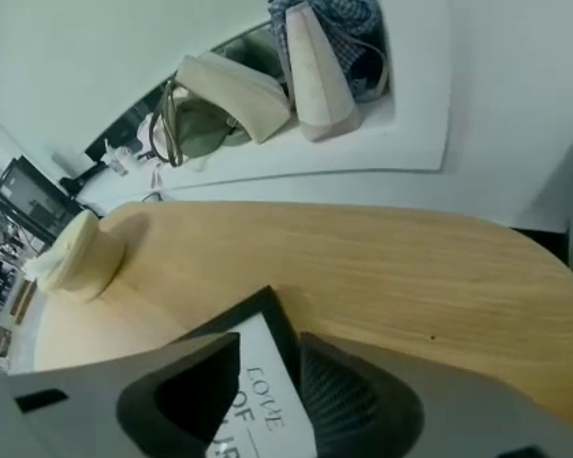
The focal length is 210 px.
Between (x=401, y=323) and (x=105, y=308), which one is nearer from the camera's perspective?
(x=401, y=323)

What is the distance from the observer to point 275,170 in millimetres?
500

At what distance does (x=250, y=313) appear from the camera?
0.152m

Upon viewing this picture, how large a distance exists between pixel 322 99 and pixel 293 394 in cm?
39.2

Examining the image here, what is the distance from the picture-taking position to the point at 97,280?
244 millimetres

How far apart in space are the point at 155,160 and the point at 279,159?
532 millimetres

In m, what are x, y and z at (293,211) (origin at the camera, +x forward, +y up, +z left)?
(0.209, 0.018, -0.007)

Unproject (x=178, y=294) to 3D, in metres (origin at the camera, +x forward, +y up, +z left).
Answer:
(0.198, -0.070, 0.115)

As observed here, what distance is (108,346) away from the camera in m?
0.187

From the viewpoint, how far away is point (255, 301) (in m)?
0.156

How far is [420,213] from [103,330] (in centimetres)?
40.0

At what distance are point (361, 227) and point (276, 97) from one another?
0.365 meters

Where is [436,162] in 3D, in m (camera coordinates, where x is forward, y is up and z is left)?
(0.357, 0.134, -0.301)

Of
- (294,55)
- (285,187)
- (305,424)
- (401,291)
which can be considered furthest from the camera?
(285,187)

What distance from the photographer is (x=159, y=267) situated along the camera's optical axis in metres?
0.237

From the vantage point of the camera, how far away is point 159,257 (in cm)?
24.9

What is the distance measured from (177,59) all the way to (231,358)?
81.8 centimetres

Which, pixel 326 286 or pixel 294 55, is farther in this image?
pixel 294 55

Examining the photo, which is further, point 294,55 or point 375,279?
point 294,55

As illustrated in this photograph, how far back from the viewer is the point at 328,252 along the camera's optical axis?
16.8 cm

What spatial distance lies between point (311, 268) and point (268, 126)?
380 millimetres

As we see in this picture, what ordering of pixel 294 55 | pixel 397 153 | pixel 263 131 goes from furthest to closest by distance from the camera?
pixel 263 131 > pixel 397 153 > pixel 294 55

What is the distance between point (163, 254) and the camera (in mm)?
248
